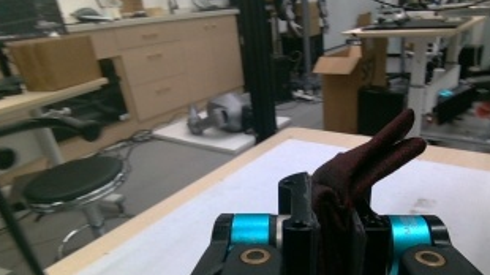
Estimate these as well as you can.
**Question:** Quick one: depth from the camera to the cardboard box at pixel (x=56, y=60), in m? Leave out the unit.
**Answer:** 1.30

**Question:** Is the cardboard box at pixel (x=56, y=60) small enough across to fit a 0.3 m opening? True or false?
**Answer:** true

